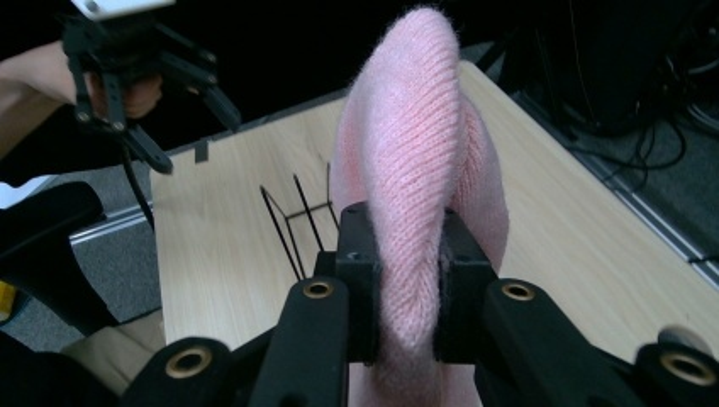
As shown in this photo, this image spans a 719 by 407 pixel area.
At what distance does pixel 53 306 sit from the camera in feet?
1.99

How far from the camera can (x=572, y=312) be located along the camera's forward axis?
0.41m

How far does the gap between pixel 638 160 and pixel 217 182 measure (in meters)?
1.52

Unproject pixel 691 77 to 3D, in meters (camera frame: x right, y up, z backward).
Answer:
(1.309, 0.497, -1.445)

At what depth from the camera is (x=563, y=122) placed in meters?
1.46

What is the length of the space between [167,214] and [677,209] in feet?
5.14

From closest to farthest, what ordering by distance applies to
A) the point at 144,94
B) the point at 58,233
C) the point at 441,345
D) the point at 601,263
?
1. the point at 441,345
2. the point at 144,94
3. the point at 601,263
4. the point at 58,233

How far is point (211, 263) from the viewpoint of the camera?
0.49m

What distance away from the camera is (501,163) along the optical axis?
54.5 cm

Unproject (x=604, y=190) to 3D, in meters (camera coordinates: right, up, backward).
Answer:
(0.336, 0.017, -0.500)

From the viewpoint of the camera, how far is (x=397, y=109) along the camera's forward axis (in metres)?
0.08

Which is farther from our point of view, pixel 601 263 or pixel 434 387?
pixel 601 263

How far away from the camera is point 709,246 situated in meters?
1.19

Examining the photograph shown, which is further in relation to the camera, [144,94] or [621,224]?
[621,224]

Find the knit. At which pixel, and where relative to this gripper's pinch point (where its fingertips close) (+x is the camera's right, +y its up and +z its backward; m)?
[416, 170], offset (0.004, 0.014, 0.032)

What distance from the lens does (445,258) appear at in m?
0.08

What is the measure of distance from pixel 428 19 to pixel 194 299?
465 millimetres

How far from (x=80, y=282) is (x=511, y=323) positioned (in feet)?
2.45
